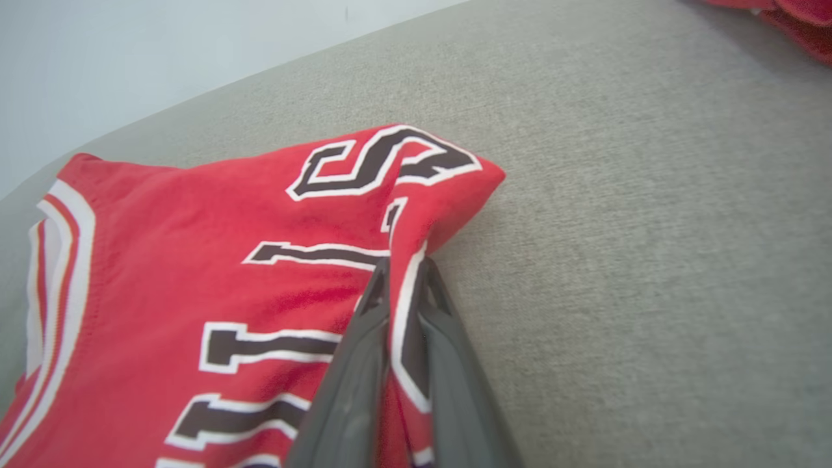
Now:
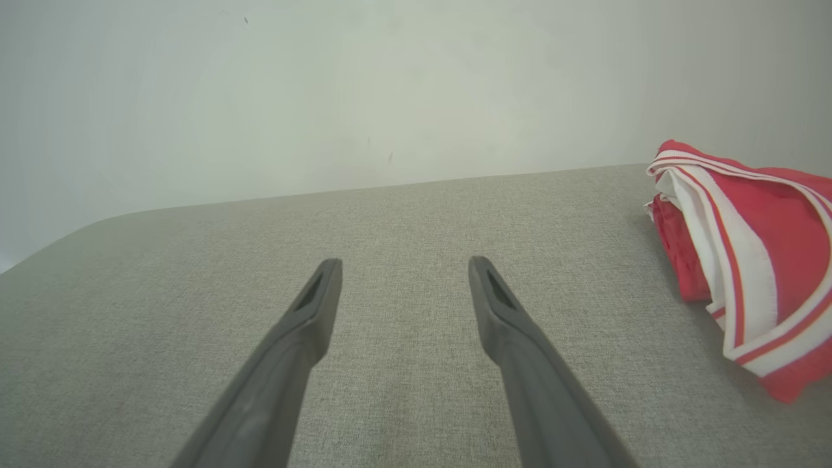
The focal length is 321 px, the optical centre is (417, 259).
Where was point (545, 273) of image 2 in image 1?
[545, 69]
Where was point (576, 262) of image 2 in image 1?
[586, 49]
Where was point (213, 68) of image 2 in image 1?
out of view
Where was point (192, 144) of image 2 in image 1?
[111, 51]
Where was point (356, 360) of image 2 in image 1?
hidden
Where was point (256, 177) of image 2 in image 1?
[195, 77]
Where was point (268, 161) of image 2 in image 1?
[202, 52]
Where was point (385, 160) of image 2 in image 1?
[338, 18]
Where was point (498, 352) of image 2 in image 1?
on the gripper
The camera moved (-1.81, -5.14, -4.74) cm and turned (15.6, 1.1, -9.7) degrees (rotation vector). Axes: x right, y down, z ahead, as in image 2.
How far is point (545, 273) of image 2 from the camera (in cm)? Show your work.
Same point in image 1: (545, 69)
Lens distortion: small
Corrected for the turn = (545, 69) rotated by (-15.6, -1.1, 9.7) degrees = (545, 194)
Parallax in y = 194 − 273 = -79 px
Pixels from centre = 194 − 259 = -65 px
Depth = (focal length × move down − pixels from centre × move ahead) ÷ parallax = (321 × (-5.14) − (-65) × (-4.74)) ÷ (-79) = (-1649.94 − 308.1) ÷ (-79) = -1958.04 ÷ (-79) = 24.8 cm
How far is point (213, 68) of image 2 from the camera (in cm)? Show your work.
Same point in image 1: out of view, so can't triangulate
Estimated depth ≈ 53.5 cm
